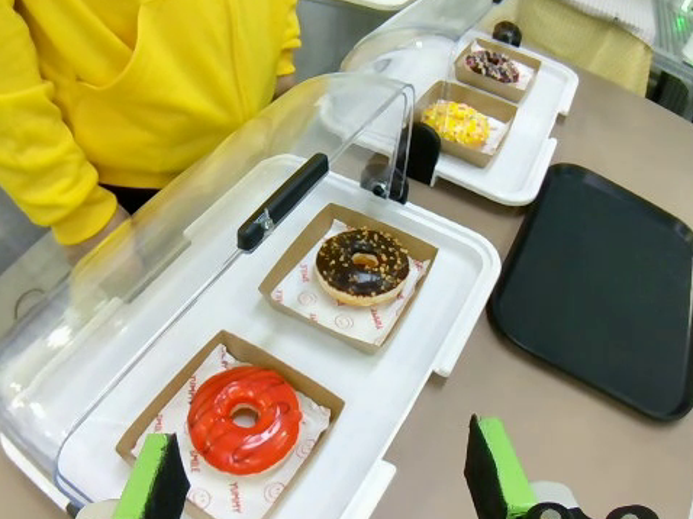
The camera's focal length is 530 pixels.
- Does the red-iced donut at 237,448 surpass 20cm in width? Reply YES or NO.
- NO
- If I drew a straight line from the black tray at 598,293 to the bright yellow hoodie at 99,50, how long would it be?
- 60.0cm
